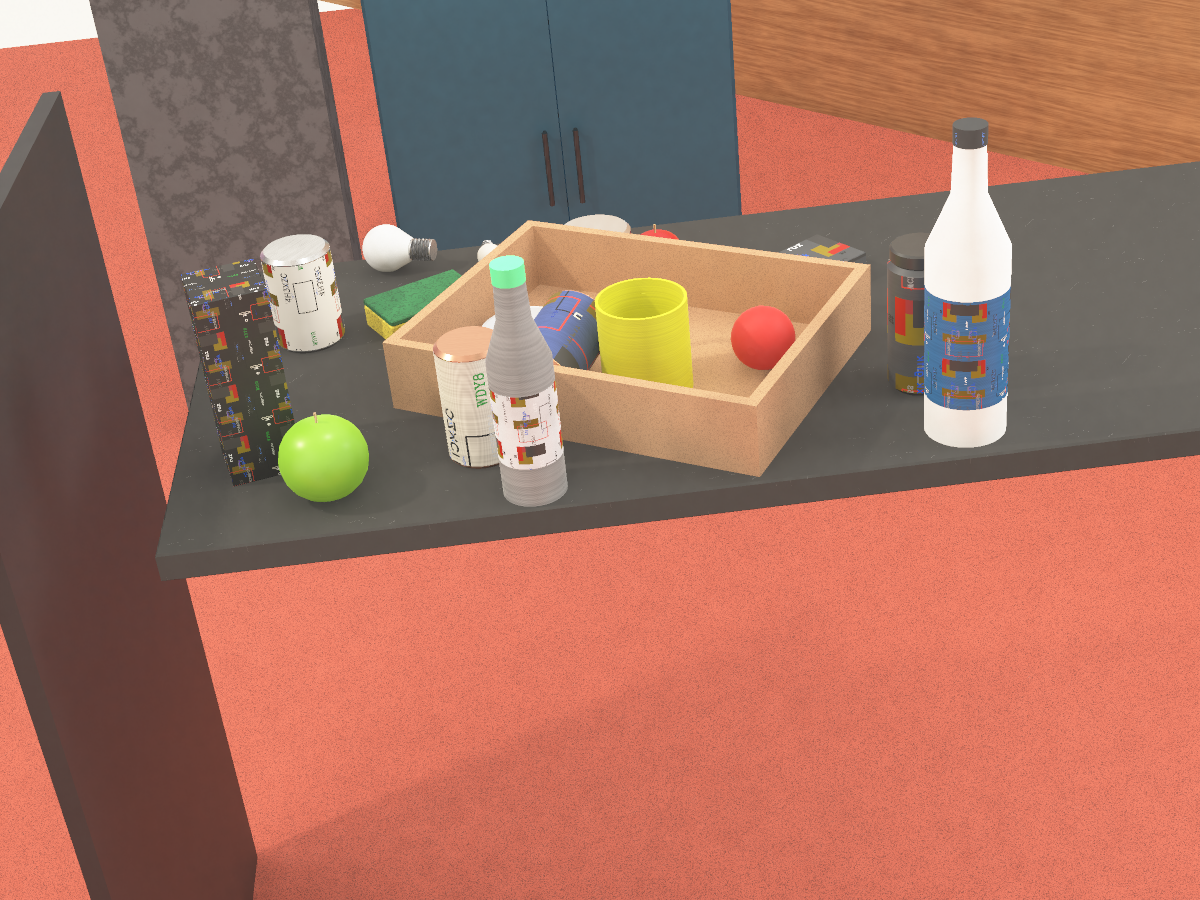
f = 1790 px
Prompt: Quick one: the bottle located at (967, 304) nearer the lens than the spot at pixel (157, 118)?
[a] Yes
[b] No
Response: [a] Yes

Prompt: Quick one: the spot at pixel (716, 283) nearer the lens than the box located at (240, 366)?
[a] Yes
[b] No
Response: [b] No

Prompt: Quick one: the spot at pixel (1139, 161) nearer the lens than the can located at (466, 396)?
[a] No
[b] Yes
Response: [a] No

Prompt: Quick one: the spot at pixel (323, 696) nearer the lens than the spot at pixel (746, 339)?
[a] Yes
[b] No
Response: [b] No

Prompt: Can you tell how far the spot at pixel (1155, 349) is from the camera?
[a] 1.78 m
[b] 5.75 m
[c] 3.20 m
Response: [a] 1.78 m

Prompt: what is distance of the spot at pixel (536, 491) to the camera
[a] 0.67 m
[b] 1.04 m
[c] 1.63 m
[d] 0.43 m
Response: [c] 1.63 m

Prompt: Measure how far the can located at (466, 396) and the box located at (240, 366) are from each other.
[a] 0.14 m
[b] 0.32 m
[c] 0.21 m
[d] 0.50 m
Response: [c] 0.21 m

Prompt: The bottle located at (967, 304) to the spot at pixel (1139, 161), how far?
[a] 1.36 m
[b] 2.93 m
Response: [b] 2.93 m

